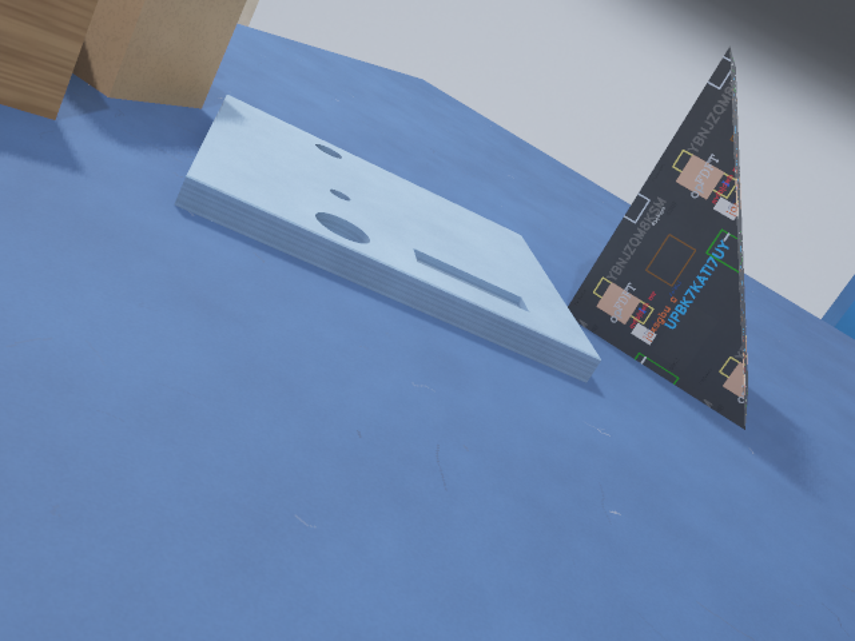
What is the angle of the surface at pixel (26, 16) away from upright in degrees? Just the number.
0
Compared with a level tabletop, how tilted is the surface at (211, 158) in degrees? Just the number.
0
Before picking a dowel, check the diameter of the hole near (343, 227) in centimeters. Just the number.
2.0
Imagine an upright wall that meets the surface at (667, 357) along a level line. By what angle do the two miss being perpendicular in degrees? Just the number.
90
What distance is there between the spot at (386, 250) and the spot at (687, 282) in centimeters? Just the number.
13.2
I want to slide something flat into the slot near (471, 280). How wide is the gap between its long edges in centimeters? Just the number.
1.3
